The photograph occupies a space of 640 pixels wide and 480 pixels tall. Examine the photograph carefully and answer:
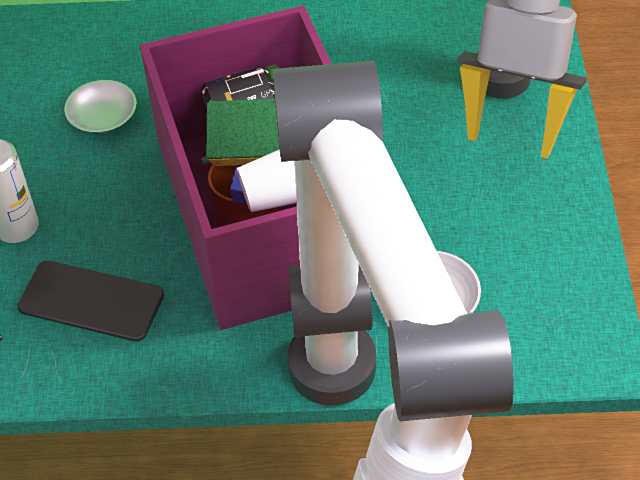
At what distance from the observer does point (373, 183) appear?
0.94 meters

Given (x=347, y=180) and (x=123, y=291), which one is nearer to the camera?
(x=347, y=180)

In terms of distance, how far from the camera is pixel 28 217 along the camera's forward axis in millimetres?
1500

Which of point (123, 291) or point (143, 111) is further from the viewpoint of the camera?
point (143, 111)

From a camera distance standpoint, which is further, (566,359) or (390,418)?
(566,359)

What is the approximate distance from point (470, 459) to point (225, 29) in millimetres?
905

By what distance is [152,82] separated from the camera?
144.2cm

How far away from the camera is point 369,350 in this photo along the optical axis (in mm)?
1375

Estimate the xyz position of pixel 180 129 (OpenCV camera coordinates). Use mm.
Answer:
(-174, -138, 1595)

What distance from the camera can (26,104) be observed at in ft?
5.46

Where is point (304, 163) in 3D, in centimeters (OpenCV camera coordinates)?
(-1.2, -6.1, 102.4)

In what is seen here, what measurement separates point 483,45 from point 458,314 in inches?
17.07

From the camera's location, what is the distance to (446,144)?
159.9 centimetres

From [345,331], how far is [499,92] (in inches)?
19.30

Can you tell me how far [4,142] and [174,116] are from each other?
22.5 centimetres

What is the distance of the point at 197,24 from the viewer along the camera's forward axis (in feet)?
5.73

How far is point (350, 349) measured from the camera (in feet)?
4.38
